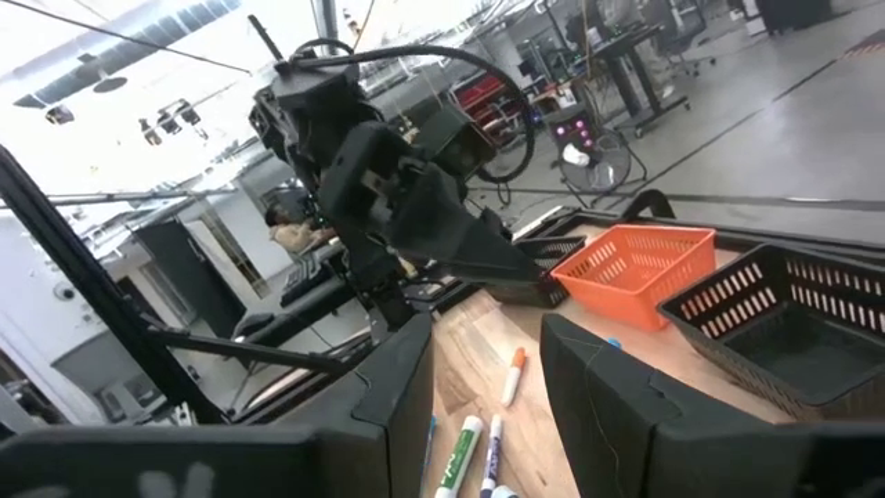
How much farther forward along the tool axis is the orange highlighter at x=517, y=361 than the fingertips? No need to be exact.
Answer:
33 cm from the fingertips.
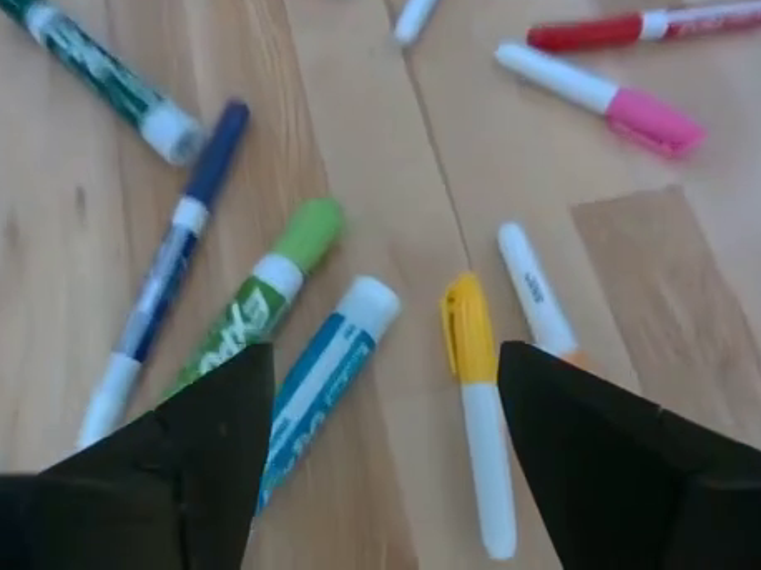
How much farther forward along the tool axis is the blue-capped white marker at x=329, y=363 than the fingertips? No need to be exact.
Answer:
5 cm from the fingertips.
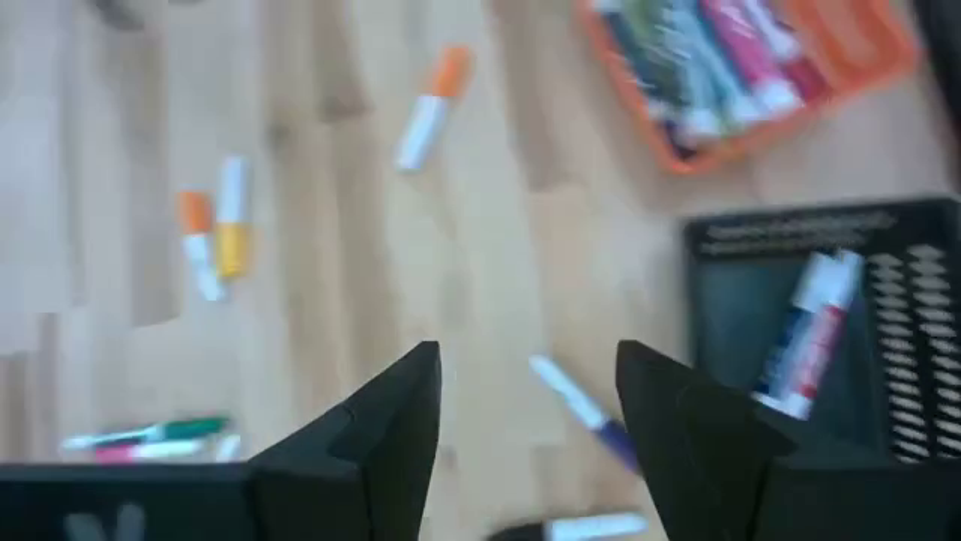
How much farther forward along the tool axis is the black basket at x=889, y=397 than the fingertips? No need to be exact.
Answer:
11 cm from the fingertips.
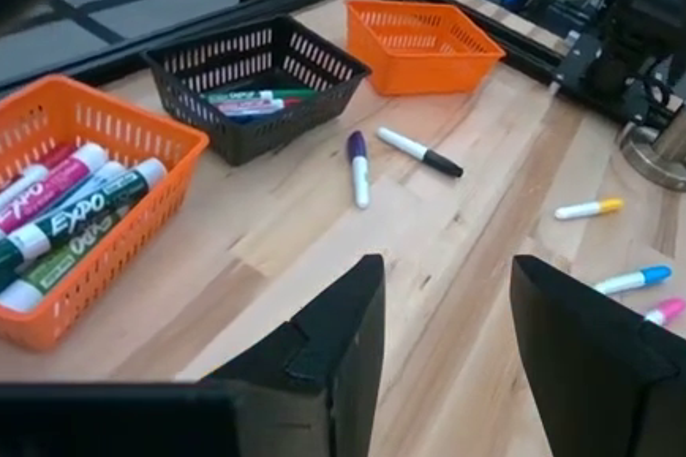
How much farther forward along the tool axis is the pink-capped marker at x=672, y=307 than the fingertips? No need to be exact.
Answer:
26 cm from the fingertips.
